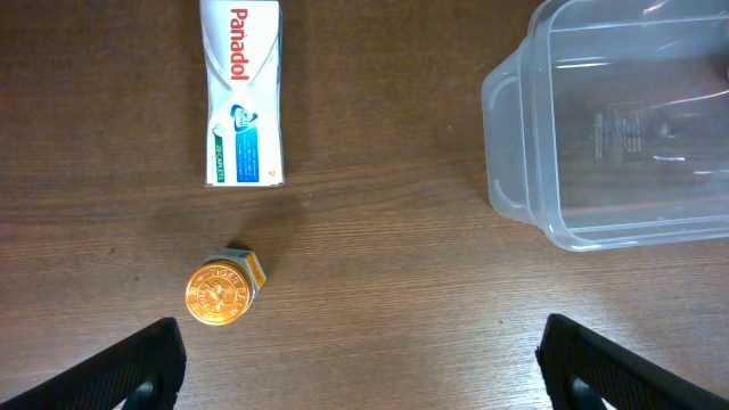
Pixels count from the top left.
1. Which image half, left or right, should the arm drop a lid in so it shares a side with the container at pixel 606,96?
right
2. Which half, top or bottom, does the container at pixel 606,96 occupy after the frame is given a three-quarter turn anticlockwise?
bottom
